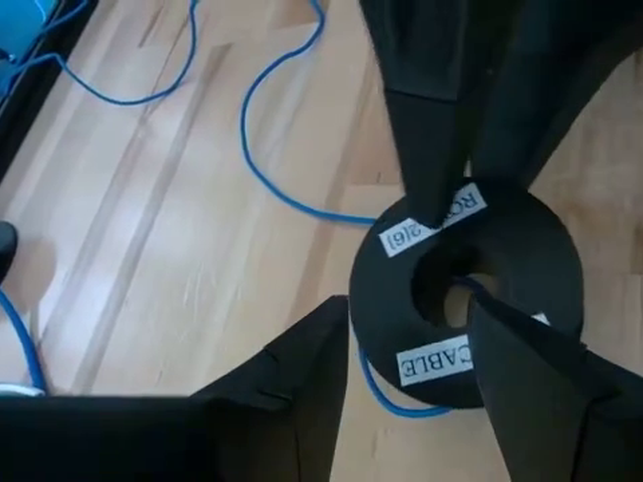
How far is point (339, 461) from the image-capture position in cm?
15.3

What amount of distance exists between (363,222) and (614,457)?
0.144 m

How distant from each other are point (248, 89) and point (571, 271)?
212 mm

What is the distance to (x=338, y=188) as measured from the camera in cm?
20.1

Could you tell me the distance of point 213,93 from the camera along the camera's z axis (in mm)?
278

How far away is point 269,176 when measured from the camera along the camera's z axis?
226 mm

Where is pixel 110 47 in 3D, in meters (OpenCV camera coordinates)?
(-0.173, -0.160, 0.373)

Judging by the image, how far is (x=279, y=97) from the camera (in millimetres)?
247

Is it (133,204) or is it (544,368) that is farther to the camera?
(133,204)

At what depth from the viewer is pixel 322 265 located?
0.620 feet

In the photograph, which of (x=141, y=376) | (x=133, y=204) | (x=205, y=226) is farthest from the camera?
(x=133, y=204)

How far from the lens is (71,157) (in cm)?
33.0

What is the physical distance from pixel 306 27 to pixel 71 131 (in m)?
0.205

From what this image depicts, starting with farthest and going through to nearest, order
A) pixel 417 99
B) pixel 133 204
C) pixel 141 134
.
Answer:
pixel 141 134 > pixel 133 204 > pixel 417 99

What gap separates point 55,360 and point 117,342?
45 millimetres

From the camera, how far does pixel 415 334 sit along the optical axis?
12.2cm

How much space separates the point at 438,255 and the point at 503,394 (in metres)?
0.058

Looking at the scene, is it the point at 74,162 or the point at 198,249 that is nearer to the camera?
the point at 198,249

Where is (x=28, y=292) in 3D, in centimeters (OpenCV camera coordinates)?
(-18.2, 3.2, 28.6)

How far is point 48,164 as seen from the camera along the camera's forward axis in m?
0.342

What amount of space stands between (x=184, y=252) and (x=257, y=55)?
130 millimetres

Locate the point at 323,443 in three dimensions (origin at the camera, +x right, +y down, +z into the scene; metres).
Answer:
(0.000, 0.037, 0.078)

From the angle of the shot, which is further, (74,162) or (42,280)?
(74,162)
